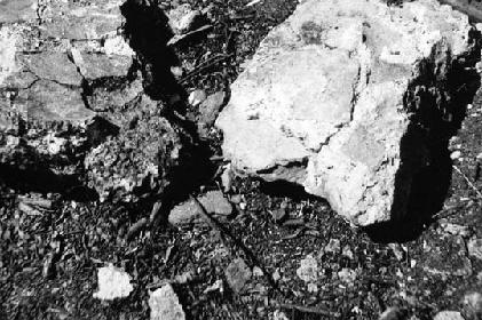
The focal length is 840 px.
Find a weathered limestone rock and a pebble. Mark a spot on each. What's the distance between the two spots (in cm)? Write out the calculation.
Weathered limestone rock: pixel (349, 96), depth ≈ 68.5 cm
Pebble: pixel (165, 309), depth ≈ 67.0 cm
Gap in the image plane ≈ 22.7 cm
Depth gap = 68.5 − 67.0 = 1.5 cm
Straight-line distance = √(gap in the image plane² + depth gap²) = √(22.7² + 1.5²) = 22.7 cm
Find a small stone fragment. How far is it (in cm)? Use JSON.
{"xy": [194, 210], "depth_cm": 69.5}
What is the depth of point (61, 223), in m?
0.692
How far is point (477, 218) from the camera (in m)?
0.685
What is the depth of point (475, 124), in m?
0.708
